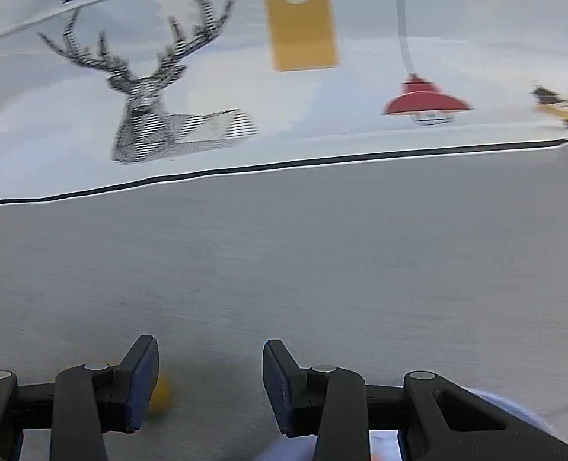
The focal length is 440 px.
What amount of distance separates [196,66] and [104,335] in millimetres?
270

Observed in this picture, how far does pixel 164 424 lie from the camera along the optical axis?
223 mm

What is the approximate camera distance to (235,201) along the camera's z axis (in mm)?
316

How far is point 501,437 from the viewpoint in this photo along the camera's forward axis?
0.215ft

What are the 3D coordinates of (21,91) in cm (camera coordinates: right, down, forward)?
(-27.3, -15.3, 39.7)

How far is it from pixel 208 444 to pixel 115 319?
10.0 centimetres

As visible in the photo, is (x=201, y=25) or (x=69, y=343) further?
(x=201, y=25)

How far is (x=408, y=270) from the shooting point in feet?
0.896

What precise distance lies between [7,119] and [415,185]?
1.340 feet

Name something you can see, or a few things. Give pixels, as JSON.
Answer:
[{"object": "yellow fruit", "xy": [160, 396]}]

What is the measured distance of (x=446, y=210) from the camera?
299mm

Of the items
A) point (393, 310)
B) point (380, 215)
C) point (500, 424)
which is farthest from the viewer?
point (380, 215)

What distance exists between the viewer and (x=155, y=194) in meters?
0.326

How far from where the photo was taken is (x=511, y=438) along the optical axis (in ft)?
0.213

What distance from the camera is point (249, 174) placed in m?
0.330

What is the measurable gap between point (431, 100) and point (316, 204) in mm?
159

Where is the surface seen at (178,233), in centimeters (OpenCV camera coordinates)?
(-7.2, 0.2, 30.2)

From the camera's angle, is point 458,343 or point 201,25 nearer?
point 458,343
